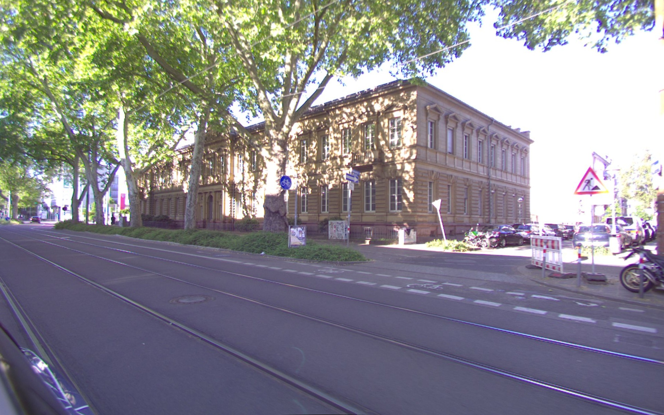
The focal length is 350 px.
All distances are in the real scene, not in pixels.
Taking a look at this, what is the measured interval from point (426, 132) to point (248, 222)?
58.3 ft

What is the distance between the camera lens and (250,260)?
1299 cm

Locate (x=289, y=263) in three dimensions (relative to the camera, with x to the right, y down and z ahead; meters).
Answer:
(-1.33, 2.01, 12.50)

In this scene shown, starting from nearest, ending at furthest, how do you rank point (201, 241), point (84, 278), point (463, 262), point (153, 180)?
point (84, 278) < point (463, 262) < point (201, 241) < point (153, 180)

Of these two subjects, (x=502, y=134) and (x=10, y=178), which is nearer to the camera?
(x=502, y=134)

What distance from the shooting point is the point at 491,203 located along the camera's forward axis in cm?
3181

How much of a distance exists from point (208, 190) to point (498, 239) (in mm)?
30764

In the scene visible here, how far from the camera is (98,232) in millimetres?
32699

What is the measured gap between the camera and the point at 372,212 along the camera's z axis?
2516cm

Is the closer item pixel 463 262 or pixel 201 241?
pixel 463 262

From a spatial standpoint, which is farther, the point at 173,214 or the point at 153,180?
the point at 153,180

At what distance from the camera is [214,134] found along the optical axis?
131 ft

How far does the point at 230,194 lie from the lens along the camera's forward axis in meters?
37.5

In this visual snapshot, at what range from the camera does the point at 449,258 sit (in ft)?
48.1

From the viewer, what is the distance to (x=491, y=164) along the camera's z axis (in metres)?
31.0

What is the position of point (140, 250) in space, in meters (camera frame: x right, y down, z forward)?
(-8.83, 2.05, 16.37)

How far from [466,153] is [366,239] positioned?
11409mm

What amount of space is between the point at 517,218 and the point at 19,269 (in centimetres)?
3821

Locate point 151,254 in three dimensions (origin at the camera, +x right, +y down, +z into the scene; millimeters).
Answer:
(-7348, 1963, 14438)

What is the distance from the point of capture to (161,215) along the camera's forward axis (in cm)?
5131

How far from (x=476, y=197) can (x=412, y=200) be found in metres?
9.03

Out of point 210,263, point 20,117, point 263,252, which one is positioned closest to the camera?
point 210,263

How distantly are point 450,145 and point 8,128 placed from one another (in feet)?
146
